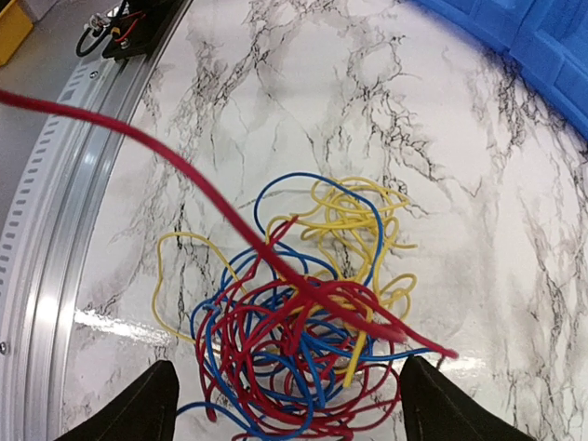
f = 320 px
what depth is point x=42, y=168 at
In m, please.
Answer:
0.232 m
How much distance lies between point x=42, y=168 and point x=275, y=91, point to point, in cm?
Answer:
22.6 cm
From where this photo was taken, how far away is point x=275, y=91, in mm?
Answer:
225 mm
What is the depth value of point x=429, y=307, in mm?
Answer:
158 mm
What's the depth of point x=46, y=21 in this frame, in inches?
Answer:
15.0 in
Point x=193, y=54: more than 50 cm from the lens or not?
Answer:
no
